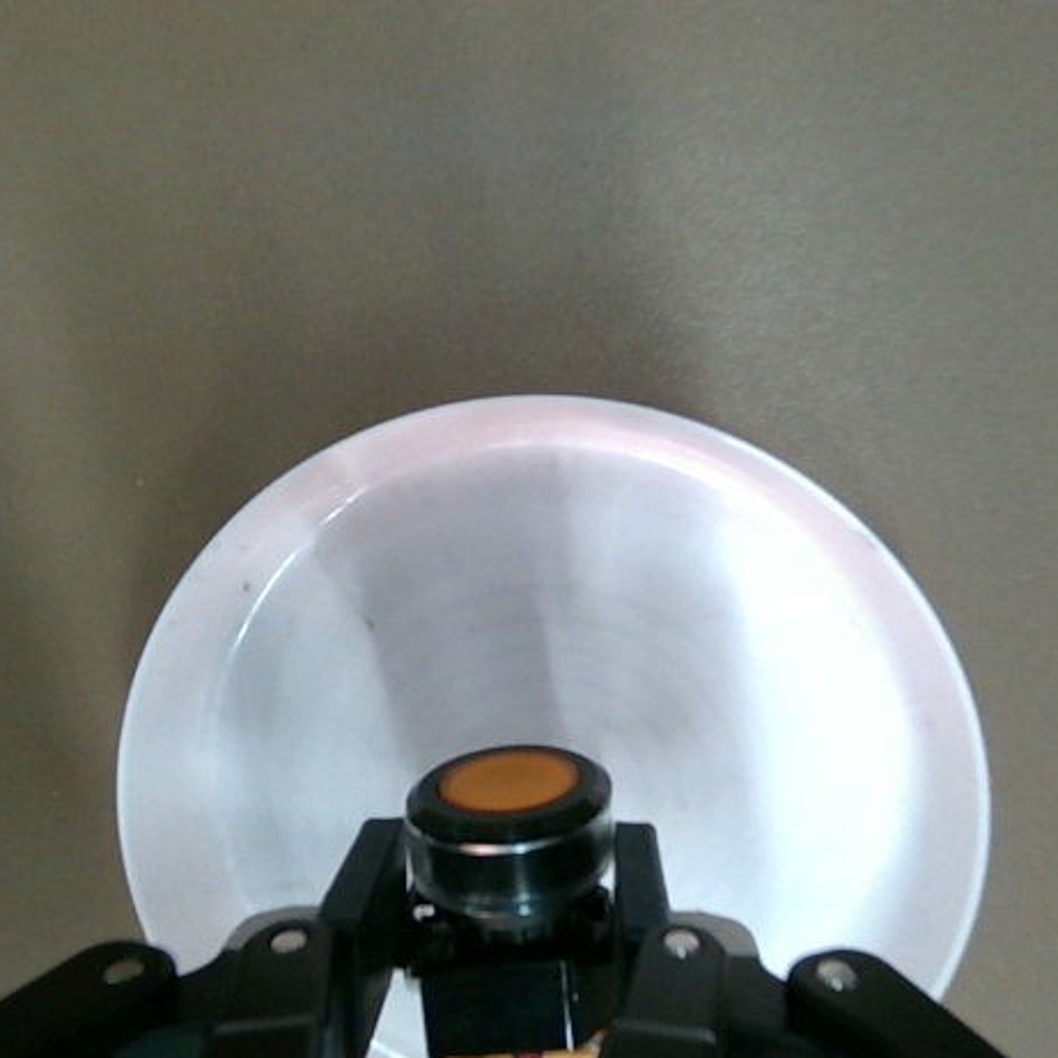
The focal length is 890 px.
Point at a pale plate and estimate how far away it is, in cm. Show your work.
Pixel: (604, 579)
Opposite edges: (138, 673), (970, 704)
Size in pixels = √((970 − 138)² + (704 − 673)²) = 833 px
Real size ≈ 17.5 cm
Depth = focal length × real size / size in pixels = 890 × 17.5 / 833 = 18.7 cm
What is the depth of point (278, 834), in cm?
20.3
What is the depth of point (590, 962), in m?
0.134
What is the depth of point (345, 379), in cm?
19.1
